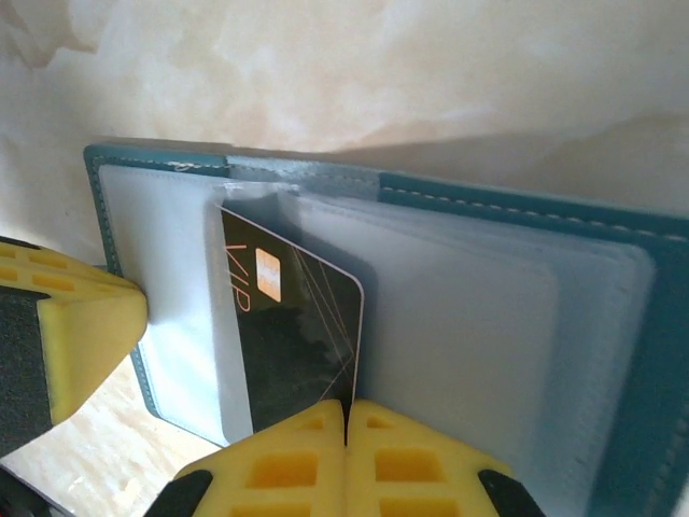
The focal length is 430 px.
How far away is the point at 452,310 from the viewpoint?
0.294ft

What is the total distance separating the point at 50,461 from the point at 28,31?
25.8 cm

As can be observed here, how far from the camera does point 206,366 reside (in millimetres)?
140

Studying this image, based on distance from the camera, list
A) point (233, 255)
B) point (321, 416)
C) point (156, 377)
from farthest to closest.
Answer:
point (156, 377)
point (233, 255)
point (321, 416)

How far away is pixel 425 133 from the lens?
80mm

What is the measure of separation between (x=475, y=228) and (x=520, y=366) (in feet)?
0.100

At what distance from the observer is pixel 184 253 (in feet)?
0.408

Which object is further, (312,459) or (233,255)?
(233,255)

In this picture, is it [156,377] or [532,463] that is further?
[156,377]

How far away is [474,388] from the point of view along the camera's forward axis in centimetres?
9.3

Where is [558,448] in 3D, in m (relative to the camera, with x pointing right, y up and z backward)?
(0.045, -0.039, -0.087)

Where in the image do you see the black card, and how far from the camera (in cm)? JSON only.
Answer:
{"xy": [290, 324], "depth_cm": 10.8}

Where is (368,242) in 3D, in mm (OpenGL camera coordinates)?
(5, 4, -93)

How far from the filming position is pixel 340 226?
0.095 m

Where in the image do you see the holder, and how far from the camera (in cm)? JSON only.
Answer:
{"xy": [668, 355], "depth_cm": 7.1}

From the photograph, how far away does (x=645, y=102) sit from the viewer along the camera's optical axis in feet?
0.206

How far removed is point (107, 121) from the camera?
0.123 meters

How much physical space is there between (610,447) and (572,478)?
12 millimetres
